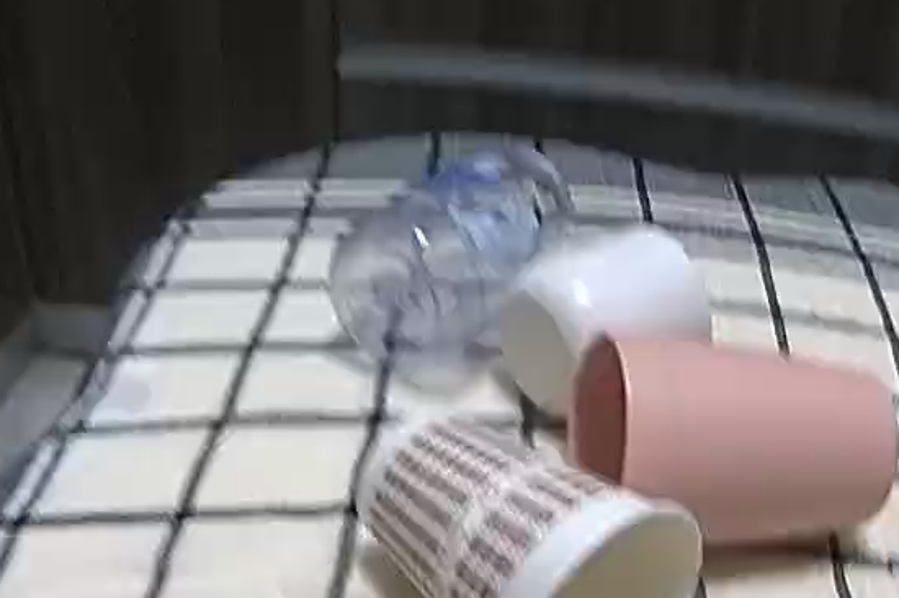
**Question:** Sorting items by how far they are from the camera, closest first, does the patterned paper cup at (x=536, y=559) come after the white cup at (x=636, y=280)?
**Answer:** No

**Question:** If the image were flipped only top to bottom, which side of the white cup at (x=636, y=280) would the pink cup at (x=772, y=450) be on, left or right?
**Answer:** Right

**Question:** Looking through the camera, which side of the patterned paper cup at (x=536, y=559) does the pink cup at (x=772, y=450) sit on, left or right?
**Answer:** Right

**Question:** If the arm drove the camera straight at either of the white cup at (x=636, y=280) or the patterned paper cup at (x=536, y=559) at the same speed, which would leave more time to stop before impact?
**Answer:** The white cup

